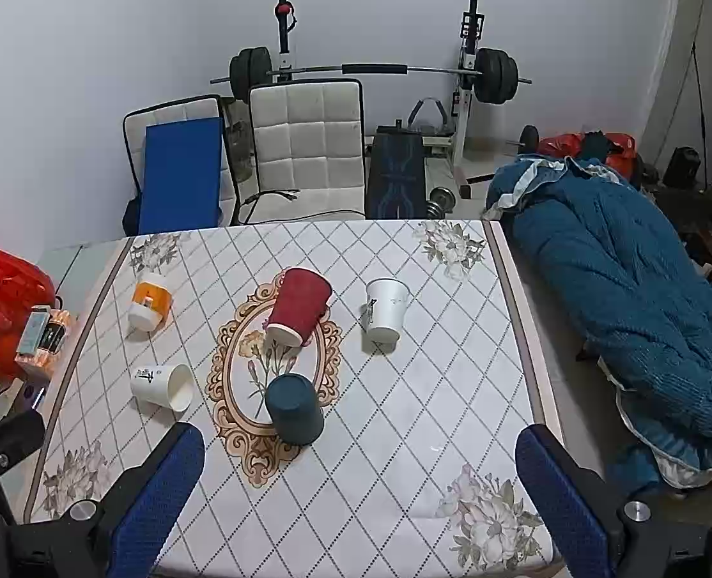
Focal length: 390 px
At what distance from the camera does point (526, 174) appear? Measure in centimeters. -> 162.7
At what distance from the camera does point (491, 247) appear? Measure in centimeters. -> 77.8
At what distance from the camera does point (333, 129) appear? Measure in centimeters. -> 129.5
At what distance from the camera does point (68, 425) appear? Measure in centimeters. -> 51.7
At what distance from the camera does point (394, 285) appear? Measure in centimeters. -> 62.3
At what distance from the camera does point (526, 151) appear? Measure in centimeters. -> 231.6
